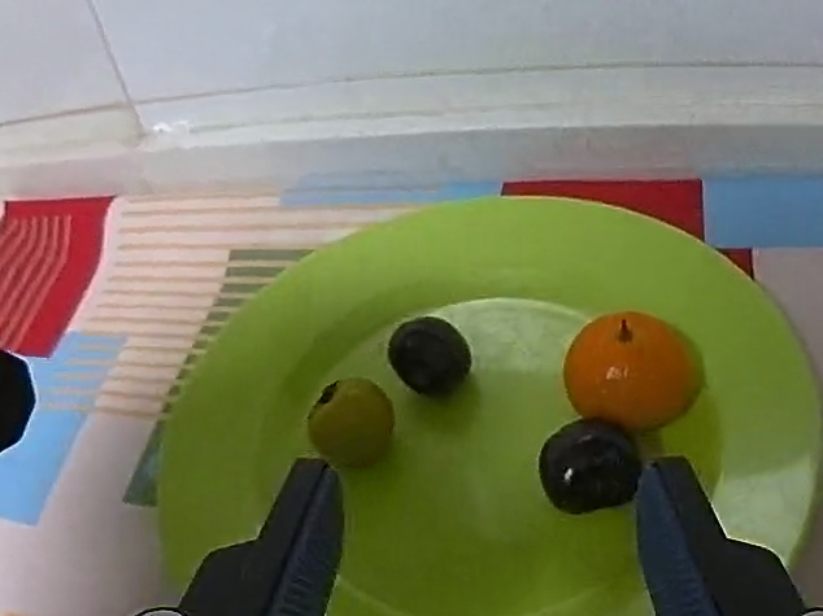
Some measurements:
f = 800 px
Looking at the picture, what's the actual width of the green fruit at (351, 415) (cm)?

Roughly 2.8 centimetres

